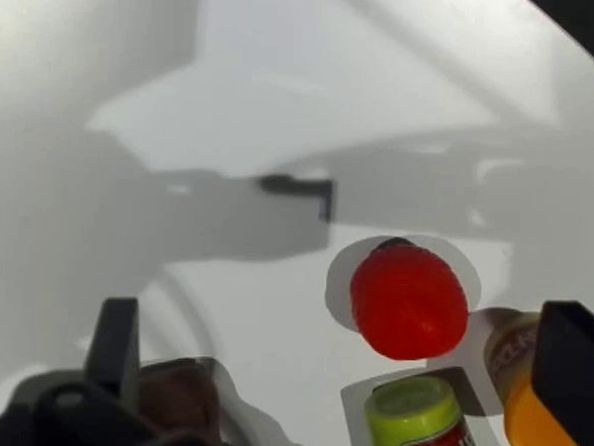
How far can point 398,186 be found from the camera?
307 mm

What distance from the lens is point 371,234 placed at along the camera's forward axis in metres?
0.31

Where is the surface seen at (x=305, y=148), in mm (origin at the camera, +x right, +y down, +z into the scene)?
(3, -30, 300)

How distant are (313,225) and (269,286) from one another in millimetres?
33

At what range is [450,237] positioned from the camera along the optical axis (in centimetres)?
31.5

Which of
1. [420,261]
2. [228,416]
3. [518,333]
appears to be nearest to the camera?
[420,261]

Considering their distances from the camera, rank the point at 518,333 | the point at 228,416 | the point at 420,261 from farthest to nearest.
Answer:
the point at 228,416 > the point at 518,333 > the point at 420,261

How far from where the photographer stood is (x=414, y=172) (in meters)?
0.30

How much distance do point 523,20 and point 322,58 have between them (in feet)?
0.24

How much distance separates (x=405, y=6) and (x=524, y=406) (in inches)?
6.03

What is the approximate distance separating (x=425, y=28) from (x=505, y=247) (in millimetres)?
95

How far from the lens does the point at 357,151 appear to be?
0.990 feet

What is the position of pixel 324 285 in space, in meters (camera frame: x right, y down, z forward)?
(0.011, 0.027, 0.320)

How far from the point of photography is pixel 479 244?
31.6cm

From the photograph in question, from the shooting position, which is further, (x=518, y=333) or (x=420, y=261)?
(x=518, y=333)

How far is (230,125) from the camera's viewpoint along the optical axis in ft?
0.97

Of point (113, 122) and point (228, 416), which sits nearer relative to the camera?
point (113, 122)

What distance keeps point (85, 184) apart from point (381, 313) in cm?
13.0

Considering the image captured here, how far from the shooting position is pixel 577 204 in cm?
31.2

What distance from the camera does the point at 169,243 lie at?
0.31m

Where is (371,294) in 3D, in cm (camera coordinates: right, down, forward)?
(2.7, 2.7, 28.5)

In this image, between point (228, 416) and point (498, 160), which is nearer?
point (498, 160)

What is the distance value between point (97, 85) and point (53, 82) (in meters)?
0.02
